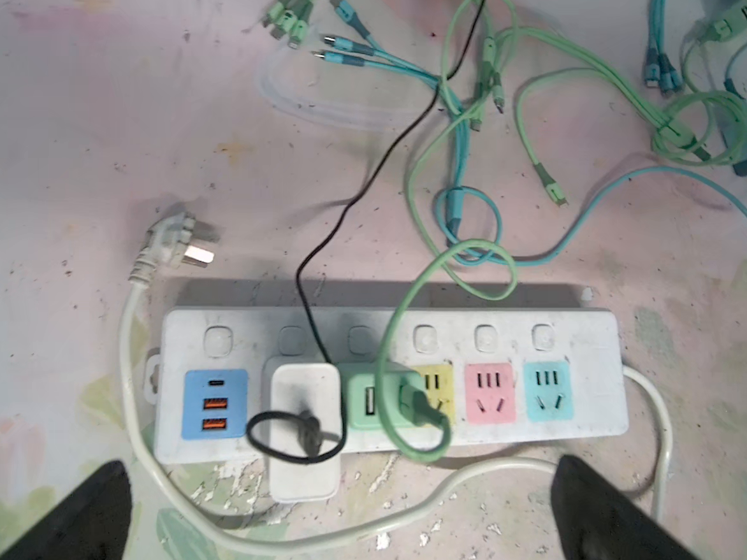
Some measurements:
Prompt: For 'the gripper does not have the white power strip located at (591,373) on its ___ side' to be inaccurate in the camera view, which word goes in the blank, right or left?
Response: Right.

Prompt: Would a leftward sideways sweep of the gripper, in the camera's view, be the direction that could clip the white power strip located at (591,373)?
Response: No.

